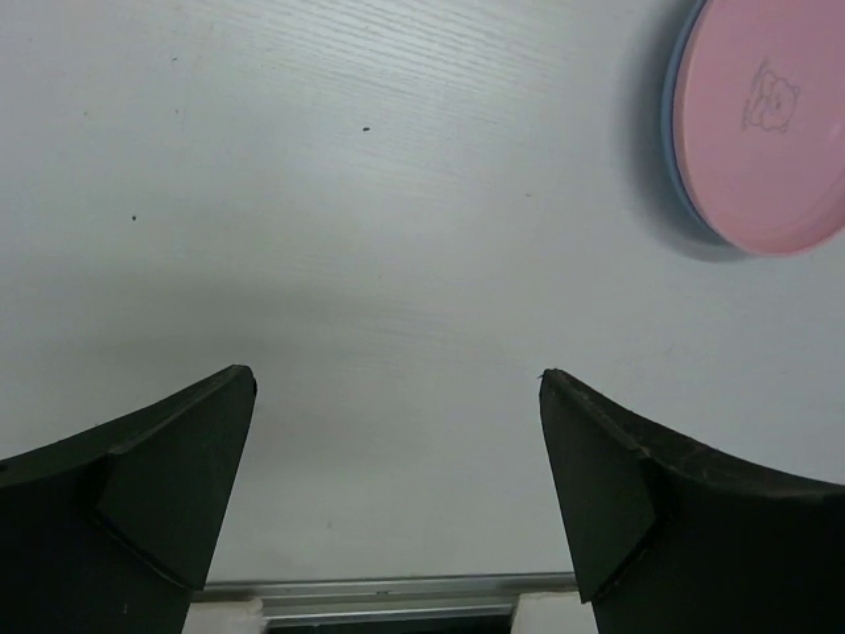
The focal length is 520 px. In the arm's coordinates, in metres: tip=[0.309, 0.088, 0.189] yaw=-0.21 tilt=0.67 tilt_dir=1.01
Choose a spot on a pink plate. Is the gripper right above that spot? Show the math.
Pink plate: pixel (761, 78)
Spot straight below the gripper: (329, 276)
Gap right in the image: about 0.289 m
Gap up in the image: about 0.122 m
Image right, in the arm's axes = (cos(yaw), sin(yaw)) = (cos(-0.21), sin(-0.21)) = (0.978, -0.208)
Image up, in the arm's axes = (-sin(yaw), cos(yaw)) = (0.208, 0.978)
Move = gap right * image right + gap up * image up = 0.289 * (0.978, -0.208) + 0.122 * (0.208, 0.978) = (0.308, 0.059) m
New position = tip + move = (0.309, 0.088) + (0.308, 0.059) = (0.617, 0.147) m
Length of the move = sqrt(0.308^2 + 0.059^2) = 0.314 m
Lined up (within 0.02 m)? 0.314 >= 0.02, so no
